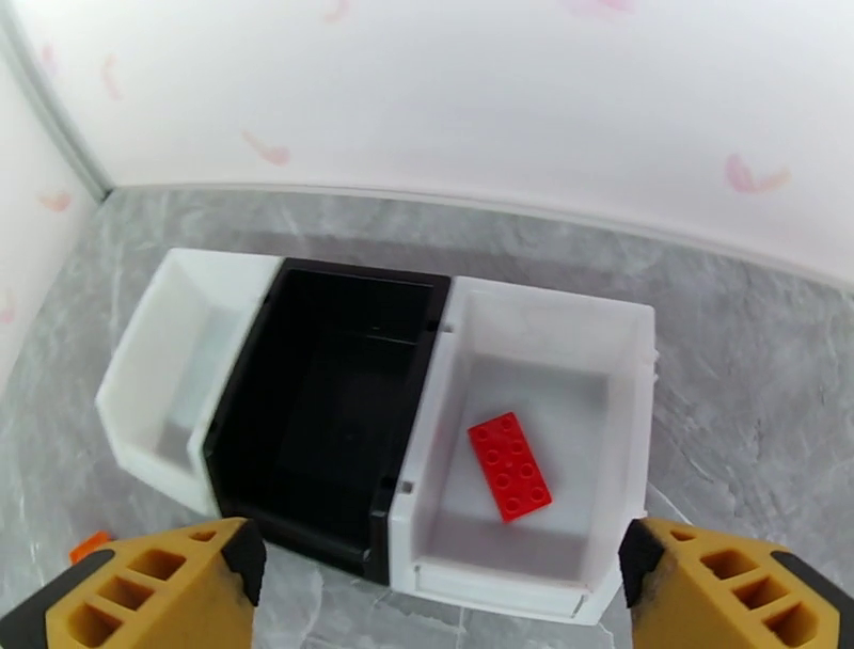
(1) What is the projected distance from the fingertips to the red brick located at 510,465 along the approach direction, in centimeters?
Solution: 13.5 cm
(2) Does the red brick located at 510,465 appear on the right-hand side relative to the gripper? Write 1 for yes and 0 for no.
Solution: 1
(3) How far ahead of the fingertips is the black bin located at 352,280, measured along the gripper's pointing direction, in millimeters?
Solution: 202 mm
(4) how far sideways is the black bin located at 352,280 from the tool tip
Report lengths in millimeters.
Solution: left 55 mm
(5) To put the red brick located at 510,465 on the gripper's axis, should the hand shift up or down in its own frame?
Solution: down
